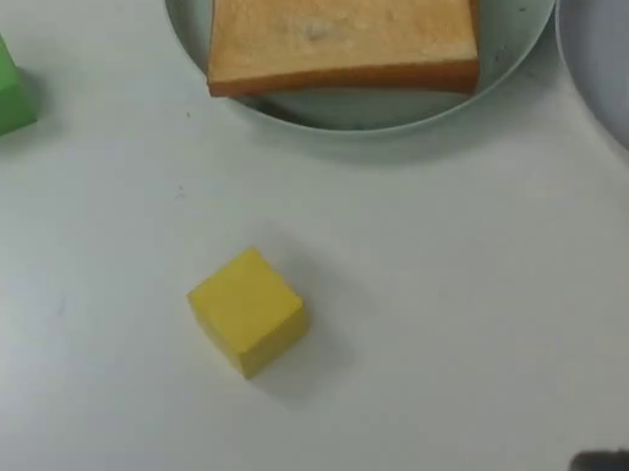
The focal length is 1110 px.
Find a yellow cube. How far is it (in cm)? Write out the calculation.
Location: (251, 316)
Opposite edges: (217, 272), (282, 351)
Size in pixels = sqrt((282 - 217)^2 + (351 - 272)^2) = 102 px
Actual size: about 4.3 cm
Depth = focal length * actual size / size in pixels = 1110 * 4.3 / 102 = 46.8 cm
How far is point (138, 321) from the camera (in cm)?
49.5
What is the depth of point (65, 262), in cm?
51.1
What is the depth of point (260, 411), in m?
0.47
